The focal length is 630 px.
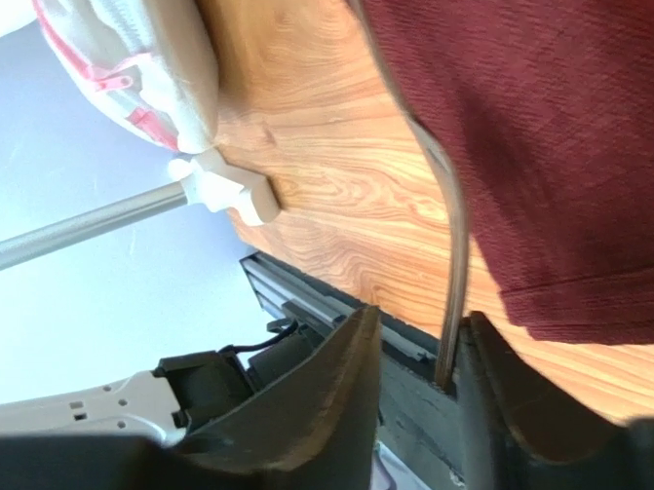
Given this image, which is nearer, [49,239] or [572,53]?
[572,53]

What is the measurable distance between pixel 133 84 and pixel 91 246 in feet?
1.43

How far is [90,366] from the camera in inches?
33.23

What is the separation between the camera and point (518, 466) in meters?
0.06

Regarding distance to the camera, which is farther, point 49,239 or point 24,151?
point 24,151

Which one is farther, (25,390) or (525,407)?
(25,390)

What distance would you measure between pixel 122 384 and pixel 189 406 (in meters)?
0.05

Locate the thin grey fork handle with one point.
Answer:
(457, 253)

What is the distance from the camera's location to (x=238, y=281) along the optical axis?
0.88m

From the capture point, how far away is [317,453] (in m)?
0.07

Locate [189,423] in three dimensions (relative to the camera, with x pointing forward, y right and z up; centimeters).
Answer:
(48.4, -10.0, -13.3)

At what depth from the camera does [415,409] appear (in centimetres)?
40.4

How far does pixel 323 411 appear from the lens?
0.288 ft

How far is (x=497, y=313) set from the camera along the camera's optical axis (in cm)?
24.0

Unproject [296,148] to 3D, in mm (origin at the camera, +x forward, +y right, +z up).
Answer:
(389, -17, 58)

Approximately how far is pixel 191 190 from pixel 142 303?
270mm

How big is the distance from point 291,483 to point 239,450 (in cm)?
1.1

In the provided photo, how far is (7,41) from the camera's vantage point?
0.72m
